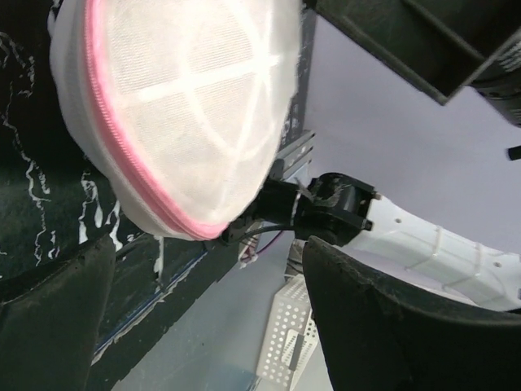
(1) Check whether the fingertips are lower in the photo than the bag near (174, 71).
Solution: yes
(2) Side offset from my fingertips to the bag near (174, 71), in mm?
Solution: 12 millimetres to the left
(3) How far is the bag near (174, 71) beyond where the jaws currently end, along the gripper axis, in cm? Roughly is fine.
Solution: 4 centimetres
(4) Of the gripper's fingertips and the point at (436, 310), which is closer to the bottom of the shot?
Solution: the point at (436, 310)
